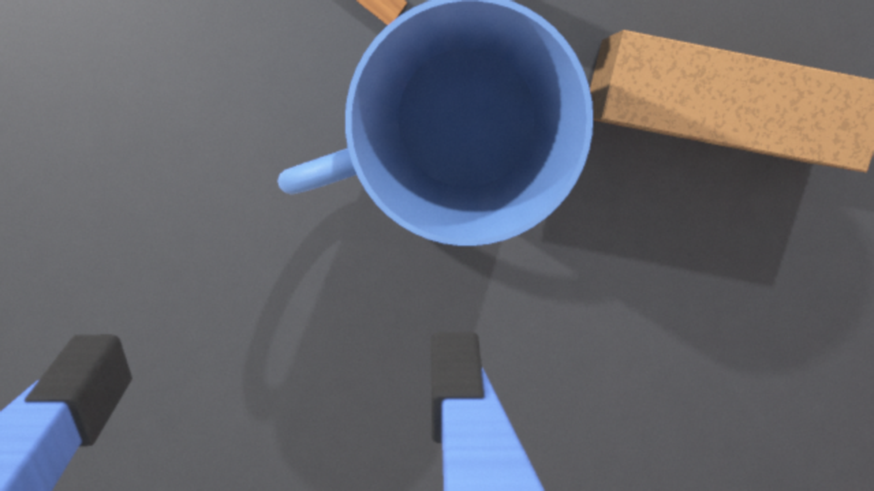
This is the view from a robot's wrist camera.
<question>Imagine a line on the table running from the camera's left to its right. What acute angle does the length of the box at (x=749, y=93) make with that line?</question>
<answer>11 degrees</answer>
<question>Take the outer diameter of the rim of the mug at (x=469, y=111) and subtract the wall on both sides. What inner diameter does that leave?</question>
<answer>77 millimeters</answer>
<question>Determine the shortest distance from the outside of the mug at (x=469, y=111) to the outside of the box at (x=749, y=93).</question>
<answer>20 millimeters</answer>
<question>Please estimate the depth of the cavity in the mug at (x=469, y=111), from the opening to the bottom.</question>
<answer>97 millimeters</answer>
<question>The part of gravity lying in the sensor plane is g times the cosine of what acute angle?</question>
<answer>77 degrees</answer>
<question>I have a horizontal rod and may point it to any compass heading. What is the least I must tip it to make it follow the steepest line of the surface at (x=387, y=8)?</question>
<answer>0 degrees</answer>
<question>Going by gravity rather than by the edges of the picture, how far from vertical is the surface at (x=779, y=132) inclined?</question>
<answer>90 degrees</answer>
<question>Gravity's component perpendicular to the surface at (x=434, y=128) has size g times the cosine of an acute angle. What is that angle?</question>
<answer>0 degrees</answer>
